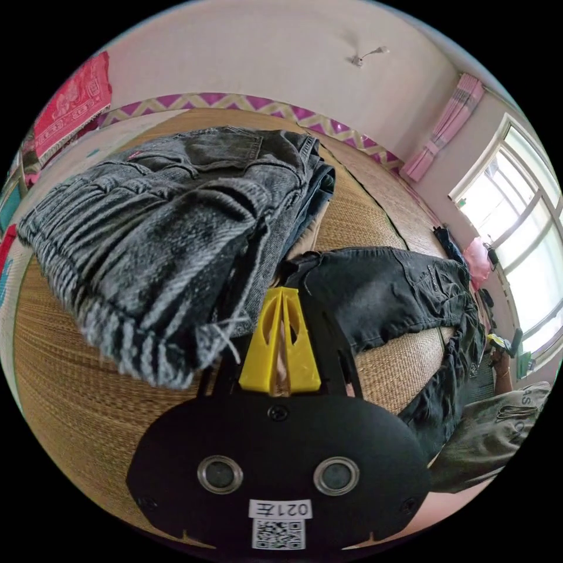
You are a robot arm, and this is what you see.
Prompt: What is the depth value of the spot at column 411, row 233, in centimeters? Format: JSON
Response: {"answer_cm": 53.2}

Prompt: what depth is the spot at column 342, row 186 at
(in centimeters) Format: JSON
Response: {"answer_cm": 45.5}

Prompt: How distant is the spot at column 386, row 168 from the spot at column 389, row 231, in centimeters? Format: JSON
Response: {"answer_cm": 172.7}

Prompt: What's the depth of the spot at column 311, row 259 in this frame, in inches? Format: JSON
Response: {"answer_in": 8.4}

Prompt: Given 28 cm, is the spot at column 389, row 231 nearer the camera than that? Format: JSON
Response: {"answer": false}

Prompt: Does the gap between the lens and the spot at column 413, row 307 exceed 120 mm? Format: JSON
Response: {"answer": true}

